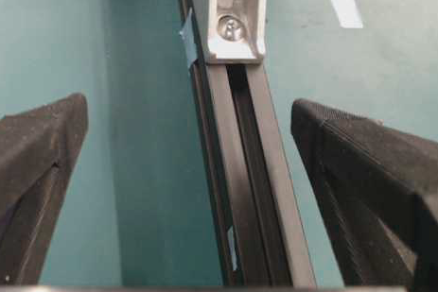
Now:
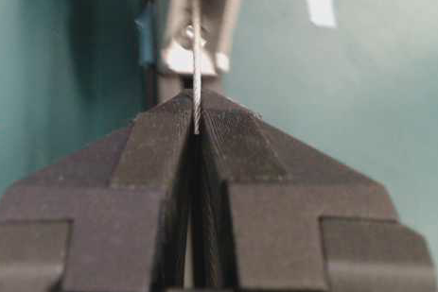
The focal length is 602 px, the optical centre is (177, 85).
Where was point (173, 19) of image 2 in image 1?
[211, 11]
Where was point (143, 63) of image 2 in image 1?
[190, 65]
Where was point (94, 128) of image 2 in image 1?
[150, 132]
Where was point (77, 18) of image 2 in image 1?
[124, 40]
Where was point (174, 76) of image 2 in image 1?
[220, 65]
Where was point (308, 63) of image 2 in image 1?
[343, 62]
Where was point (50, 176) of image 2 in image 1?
on the gripper
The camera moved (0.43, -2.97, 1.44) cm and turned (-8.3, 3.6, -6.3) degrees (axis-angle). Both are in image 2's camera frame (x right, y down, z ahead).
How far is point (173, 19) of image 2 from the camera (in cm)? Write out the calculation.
Match in image 1: (211, 11)
Lens distortion: small
Corrected for the turn = (211, 11) rotated by (8.3, -3.6, 6.3) degrees = (187, -77)
Parallax in y = -77 − 19 = -96 px
Pixels from centre = -77 − 85 = -162 px
Depth = (focal length × move down − pixels from centre × move ahead) / parallax = (602 × (-2.97) − (-162) × 1.44) / (-96) = (-1787.94 − (-233.28)) / (-96) = -1554.66 / (-96) = 16.2 cm
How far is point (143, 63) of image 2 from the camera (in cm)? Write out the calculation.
Match in image 1: (190, 65)
Lens distortion: small
Corrected for the turn = (190, 65) rotated by (8.3, -3.6, 6.3) degrees = (159, -24)
Parallax in y = -24 − 63 = -87 px
Pixels from centre = -24 − 85 = -109 px
Depth = (focal length × move down − pixels from centre × move ahead) / parallax = (602 × (-2.97) − (-109) × 1.44) / (-87) = (-1787.94 − (-156.96)) / (-87) = -1630.98 / (-87) = 18.7 cm
